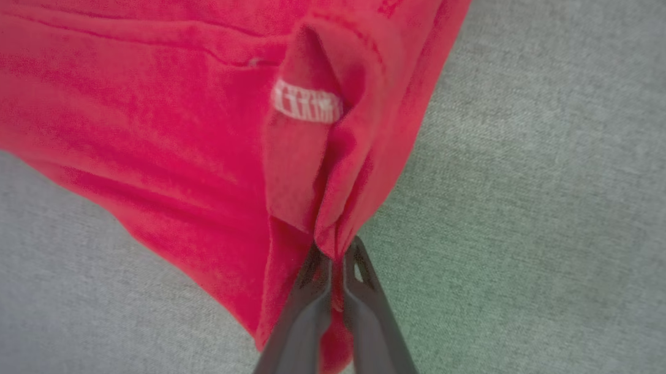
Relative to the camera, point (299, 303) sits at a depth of 7 centimeters.
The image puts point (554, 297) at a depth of 11 centimeters.
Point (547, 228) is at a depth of 11 centimeters.
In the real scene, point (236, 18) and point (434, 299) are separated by 13 centimeters, point to point.
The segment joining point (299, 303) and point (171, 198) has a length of 7 centimeters.
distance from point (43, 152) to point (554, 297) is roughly 21 centimeters
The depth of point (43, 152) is 12 centimeters.
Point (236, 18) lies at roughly 11 centimeters from the camera.
